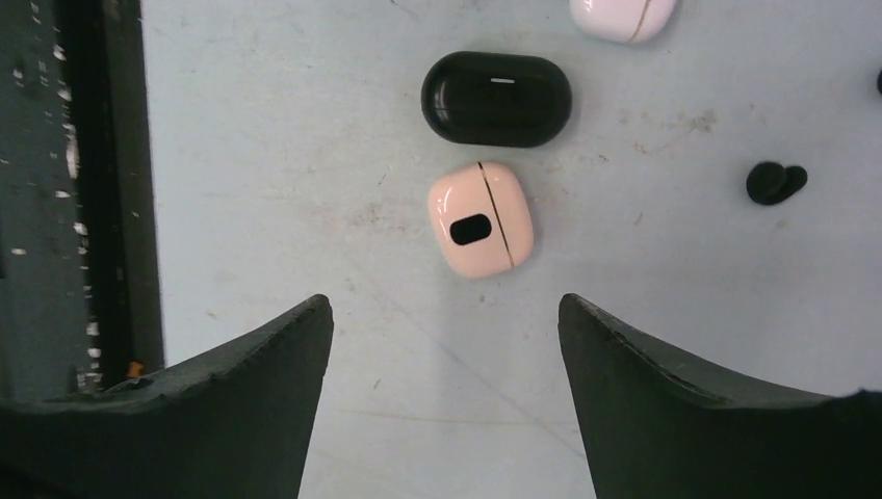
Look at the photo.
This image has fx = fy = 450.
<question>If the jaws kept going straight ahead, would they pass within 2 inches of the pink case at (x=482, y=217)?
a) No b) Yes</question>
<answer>b</answer>
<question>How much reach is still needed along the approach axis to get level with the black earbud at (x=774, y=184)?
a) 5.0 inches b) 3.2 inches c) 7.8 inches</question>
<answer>b</answer>
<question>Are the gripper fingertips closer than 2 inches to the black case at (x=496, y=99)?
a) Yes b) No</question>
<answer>b</answer>
